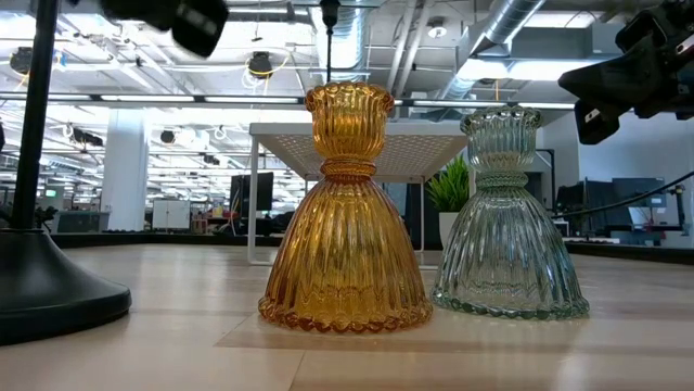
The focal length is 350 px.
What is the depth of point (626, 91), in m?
0.341
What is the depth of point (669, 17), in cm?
35.2
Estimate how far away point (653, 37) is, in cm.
36.7
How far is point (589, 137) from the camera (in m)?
0.428
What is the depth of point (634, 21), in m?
0.381
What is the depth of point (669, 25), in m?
0.354
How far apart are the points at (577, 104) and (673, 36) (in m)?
0.114
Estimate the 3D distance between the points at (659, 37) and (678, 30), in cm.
1.4
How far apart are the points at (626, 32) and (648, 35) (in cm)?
2.7
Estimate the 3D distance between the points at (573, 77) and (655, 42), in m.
0.098
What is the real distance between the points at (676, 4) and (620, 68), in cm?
7.6
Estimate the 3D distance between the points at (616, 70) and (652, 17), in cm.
7.0
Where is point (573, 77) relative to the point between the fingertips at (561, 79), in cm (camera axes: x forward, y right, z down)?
-0.7, 0.8, 0.0
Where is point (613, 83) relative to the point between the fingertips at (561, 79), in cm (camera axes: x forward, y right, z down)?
-2.0, 3.9, 1.0
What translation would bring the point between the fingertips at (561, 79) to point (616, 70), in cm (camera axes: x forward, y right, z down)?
-1.3, 4.7, -0.5
